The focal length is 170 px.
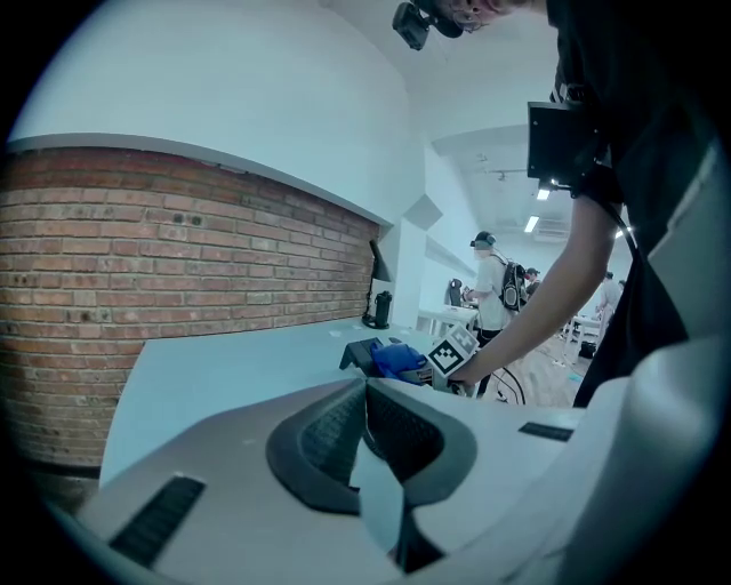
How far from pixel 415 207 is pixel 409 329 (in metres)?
0.81

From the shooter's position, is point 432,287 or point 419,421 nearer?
point 419,421

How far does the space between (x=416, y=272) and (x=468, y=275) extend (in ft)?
9.54

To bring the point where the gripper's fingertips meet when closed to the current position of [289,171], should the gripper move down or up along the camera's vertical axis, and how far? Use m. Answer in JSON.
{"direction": "up", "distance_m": 0.525}

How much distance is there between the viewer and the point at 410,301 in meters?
1.28

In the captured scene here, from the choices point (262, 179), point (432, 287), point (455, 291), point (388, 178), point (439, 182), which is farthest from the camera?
point (455, 291)

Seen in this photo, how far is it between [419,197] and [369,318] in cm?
85.8

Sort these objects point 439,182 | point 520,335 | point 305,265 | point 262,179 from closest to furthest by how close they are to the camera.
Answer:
point 520,335
point 262,179
point 305,265
point 439,182

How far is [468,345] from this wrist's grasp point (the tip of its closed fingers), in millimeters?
265

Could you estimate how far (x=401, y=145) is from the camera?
1.08m

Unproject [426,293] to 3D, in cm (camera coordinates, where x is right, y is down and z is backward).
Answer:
(70.8, 2.5, -194.9)

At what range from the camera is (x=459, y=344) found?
0.945 feet

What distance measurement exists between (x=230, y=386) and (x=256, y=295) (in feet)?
1.41

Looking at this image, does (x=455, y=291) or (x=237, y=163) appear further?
(x=455, y=291)

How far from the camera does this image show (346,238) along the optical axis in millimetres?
1014

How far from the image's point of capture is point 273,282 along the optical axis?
725 millimetres

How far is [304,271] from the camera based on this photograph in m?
0.83

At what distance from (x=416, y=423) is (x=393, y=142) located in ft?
4.88

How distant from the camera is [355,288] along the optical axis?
1.13 metres

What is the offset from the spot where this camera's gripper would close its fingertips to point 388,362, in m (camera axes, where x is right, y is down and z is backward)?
(0.048, 0.122, -0.289)

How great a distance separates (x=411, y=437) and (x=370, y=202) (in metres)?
1.04

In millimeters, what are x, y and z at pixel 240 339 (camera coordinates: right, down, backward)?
(-485, 190, -570)

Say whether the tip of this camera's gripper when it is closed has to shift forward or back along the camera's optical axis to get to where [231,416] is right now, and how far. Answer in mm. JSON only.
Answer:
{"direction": "back", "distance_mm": 57}

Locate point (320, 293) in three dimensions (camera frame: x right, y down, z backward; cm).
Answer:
(-24.8, 1.2, -92.3)

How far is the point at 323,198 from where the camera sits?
792mm

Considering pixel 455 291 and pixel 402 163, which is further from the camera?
pixel 455 291

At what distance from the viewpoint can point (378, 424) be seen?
9.0 centimetres
